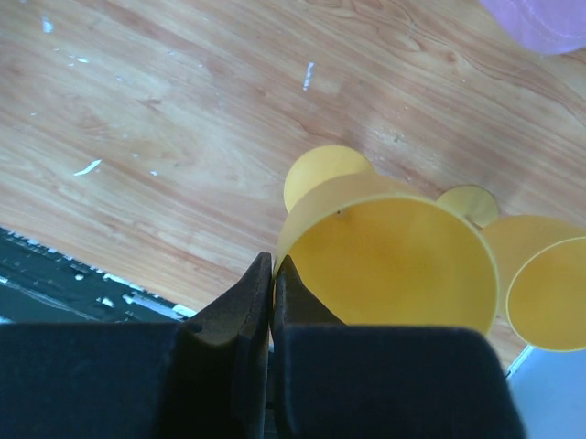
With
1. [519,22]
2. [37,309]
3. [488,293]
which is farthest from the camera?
[37,309]

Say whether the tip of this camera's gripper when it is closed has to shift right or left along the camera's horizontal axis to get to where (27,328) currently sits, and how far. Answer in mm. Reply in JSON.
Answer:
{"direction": "left", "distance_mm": 18}

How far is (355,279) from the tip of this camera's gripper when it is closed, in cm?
5.0

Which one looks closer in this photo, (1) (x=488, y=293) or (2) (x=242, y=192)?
(1) (x=488, y=293)

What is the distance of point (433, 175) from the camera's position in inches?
14.54

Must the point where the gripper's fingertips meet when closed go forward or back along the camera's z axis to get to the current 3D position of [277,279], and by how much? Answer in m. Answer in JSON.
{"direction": "back", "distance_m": 0.035}

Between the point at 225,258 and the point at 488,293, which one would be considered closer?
the point at 488,293

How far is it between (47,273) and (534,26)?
0.50 meters

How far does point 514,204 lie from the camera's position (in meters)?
0.38

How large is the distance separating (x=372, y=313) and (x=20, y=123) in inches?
15.80

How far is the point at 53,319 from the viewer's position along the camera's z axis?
0.43 metres

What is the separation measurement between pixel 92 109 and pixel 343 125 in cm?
25.6

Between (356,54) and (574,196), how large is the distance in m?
0.27

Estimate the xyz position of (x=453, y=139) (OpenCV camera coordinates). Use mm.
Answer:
(165, -78, 358)

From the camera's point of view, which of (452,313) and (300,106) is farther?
(300,106)

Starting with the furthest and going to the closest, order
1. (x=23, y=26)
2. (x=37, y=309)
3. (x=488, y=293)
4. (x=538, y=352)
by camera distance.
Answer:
(x=538, y=352), (x=37, y=309), (x=23, y=26), (x=488, y=293)

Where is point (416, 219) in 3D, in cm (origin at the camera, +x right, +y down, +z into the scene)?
(5.8, 0.1, 16.5)

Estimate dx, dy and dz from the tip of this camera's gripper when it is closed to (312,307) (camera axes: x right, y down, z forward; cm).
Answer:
(1.2, 0.3, -6.0)

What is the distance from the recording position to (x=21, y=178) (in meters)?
0.38

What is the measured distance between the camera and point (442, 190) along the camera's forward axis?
37.4 centimetres

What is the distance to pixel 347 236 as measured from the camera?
0.620 ft

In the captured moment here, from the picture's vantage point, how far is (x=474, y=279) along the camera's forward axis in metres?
0.14

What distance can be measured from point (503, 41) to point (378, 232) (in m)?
0.27

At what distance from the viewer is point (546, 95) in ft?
1.12

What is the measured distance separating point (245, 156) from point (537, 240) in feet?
0.86

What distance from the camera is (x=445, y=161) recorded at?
0.36m

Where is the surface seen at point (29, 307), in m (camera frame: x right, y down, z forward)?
(-0.317, 0.111, 0.429)
